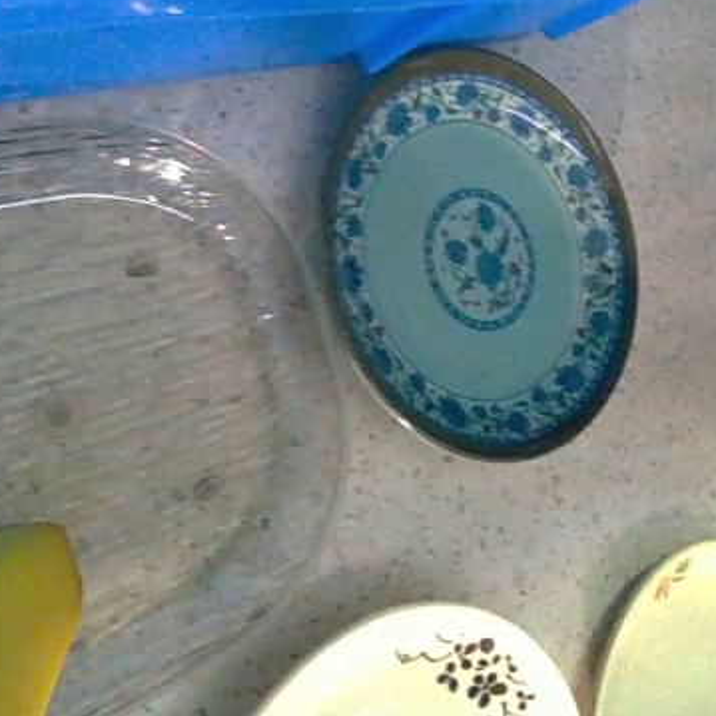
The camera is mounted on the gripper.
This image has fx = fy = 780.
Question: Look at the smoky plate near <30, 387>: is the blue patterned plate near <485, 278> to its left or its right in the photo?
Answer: right

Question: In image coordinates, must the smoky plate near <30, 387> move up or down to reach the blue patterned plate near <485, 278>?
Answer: up

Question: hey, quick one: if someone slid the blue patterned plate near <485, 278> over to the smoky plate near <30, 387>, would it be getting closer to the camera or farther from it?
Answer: closer

